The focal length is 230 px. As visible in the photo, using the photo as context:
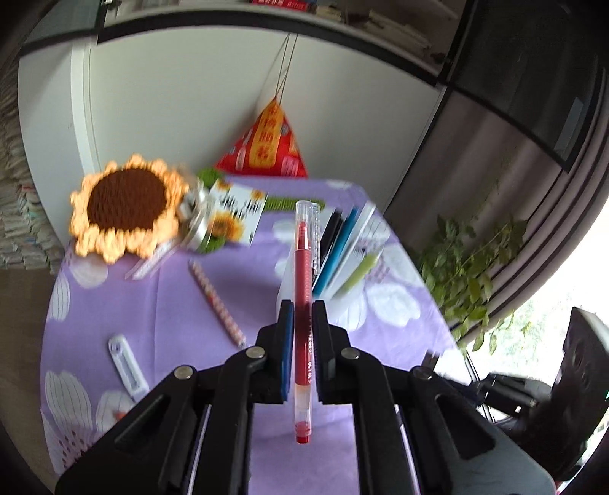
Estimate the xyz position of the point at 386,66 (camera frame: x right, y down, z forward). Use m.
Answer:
(0.226, -0.515, 0.482)

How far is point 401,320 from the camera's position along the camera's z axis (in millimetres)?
301

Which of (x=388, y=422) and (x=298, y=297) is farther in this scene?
(x=298, y=297)

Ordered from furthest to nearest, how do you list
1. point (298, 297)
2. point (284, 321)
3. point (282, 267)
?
point (282, 267), point (298, 297), point (284, 321)

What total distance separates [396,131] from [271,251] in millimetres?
627

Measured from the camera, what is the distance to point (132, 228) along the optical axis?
0.236 meters

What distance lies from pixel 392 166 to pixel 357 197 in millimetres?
412

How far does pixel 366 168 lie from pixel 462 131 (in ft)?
1.299

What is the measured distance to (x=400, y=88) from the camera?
21.44 inches

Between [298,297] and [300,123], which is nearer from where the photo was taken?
[298,297]

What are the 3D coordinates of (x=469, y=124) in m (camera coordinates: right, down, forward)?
(0.561, -0.426, 0.570)

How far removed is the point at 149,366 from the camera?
179 millimetres

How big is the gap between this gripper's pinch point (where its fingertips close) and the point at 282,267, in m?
0.188

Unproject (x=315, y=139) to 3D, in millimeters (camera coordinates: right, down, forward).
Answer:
(28, -317, 624)

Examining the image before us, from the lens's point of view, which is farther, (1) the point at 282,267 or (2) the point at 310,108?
(2) the point at 310,108

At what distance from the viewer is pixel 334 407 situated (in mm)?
203

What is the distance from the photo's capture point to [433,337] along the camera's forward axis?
292mm

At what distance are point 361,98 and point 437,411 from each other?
703 millimetres

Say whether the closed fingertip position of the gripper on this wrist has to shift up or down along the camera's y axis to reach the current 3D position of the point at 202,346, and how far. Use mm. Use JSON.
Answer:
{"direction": "down", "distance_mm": 69}

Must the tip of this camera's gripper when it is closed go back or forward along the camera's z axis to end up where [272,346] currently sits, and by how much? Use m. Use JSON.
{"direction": "back", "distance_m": 0.044}

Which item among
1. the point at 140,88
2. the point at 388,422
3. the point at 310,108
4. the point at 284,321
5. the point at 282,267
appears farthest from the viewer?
the point at 310,108

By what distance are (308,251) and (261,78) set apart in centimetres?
52.7

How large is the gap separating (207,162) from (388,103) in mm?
563

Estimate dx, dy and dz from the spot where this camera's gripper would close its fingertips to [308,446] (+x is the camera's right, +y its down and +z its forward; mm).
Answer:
(2, 160, 38)

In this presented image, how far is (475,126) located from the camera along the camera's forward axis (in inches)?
21.48

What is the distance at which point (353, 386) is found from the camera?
0.070m

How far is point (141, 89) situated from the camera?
350mm
